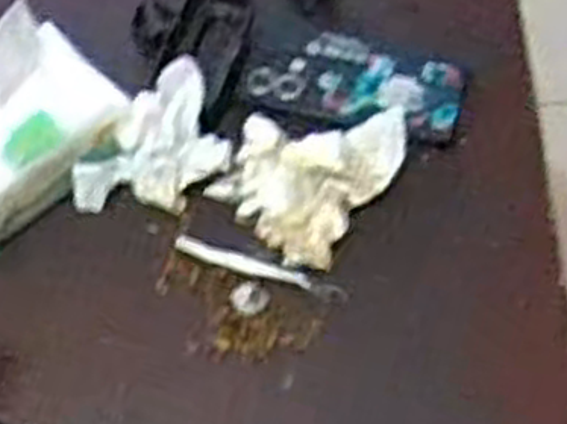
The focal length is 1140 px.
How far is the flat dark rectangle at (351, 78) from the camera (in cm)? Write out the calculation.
Opposite edges: (246, 55), (461, 114)
Real size ≈ 16.2 cm
Size in the image = √((461 − 246)² + (114 − 55)²) = 223 px
Distance from the camera = focal length × real size / size in the image = 1140 × 16.2 / 223 = 82.8 cm
